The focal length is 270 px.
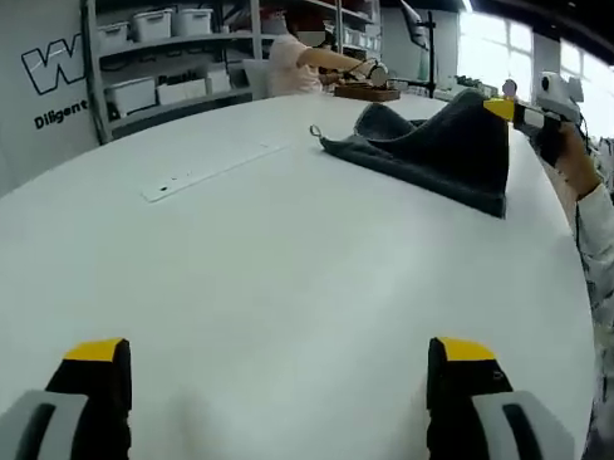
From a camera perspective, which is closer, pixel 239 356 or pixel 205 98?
pixel 239 356

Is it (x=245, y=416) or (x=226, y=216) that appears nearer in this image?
(x=245, y=416)

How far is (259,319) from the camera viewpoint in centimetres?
18.5

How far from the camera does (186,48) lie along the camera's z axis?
6.756 ft

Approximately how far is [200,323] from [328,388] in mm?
104

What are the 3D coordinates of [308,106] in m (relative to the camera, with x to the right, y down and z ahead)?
(0.014, -0.479, 0.951)

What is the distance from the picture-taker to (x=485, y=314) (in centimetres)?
18.1

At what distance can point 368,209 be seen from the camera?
316 millimetres

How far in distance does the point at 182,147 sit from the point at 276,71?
3.468ft

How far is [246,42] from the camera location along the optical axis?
2.48m

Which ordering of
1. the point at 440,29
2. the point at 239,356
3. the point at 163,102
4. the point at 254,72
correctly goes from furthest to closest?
the point at 440,29
the point at 163,102
the point at 254,72
the point at 239,356

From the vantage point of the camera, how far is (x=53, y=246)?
9.30 inches

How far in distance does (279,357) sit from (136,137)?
84.3cm

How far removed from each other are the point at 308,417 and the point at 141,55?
2.83 m

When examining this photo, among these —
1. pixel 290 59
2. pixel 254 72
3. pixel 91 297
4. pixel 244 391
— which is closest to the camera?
pixel 244 391

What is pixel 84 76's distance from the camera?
1.38 meters

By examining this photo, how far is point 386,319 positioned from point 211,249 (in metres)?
0.17

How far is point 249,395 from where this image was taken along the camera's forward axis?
0.14m

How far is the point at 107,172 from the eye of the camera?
1.455 ft

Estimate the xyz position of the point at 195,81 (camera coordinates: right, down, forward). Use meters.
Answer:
(-0.995, -1.378, 2.003)

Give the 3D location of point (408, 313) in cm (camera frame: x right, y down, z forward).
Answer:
(8.1, 6.5, 19.0)

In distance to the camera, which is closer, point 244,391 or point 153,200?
point 244,391

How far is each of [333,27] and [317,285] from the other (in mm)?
3903
